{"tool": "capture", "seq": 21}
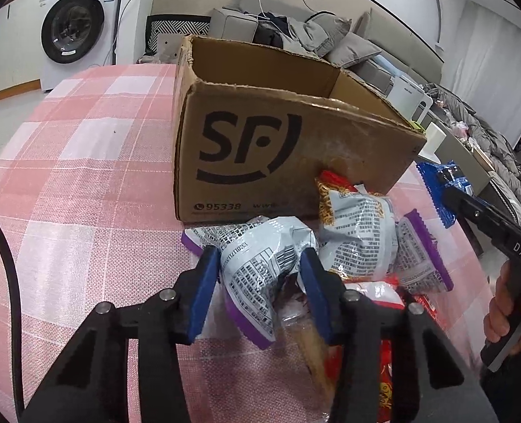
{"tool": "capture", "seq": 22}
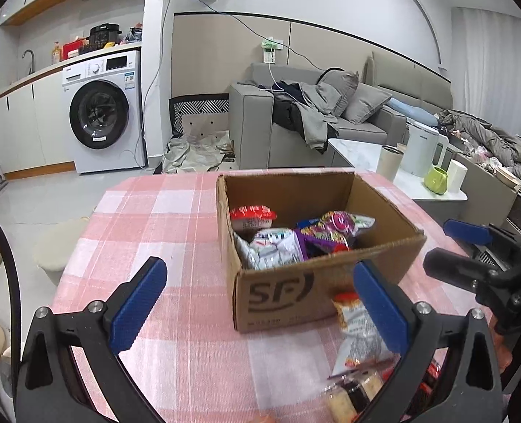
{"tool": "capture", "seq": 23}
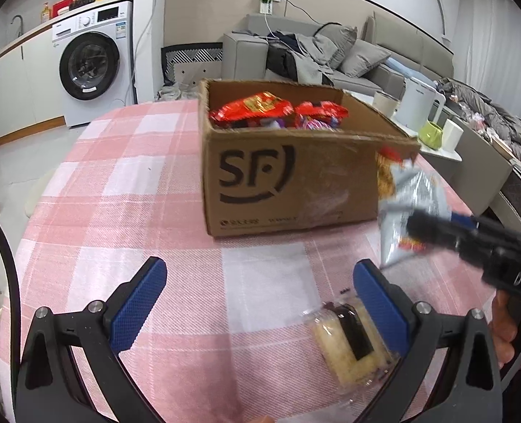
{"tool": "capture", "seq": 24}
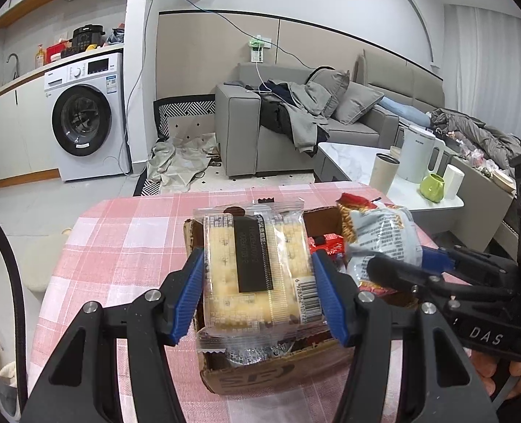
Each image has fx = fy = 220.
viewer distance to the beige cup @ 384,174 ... 32.5 inches
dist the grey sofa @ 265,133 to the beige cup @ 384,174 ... 37.6 inches
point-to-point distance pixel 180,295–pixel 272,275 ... 2.1 inches
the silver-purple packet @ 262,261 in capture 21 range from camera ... 4.6 inches
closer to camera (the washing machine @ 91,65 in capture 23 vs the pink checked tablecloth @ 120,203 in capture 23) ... the pink checked tablecloth
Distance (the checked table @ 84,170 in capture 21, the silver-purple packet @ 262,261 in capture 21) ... 9.1 inches
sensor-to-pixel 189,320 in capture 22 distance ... 10.9 inches
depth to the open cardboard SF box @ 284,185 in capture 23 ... 8.1 inches
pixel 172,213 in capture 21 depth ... 8.1 inches
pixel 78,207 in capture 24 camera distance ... 53.6 inches
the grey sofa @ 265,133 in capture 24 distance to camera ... 60.6 inches
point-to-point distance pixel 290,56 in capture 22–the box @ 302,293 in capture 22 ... 95.0 inches
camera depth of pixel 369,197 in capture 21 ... 7.3 inches
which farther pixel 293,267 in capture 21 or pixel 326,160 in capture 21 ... pixel 326,160 in capture 21
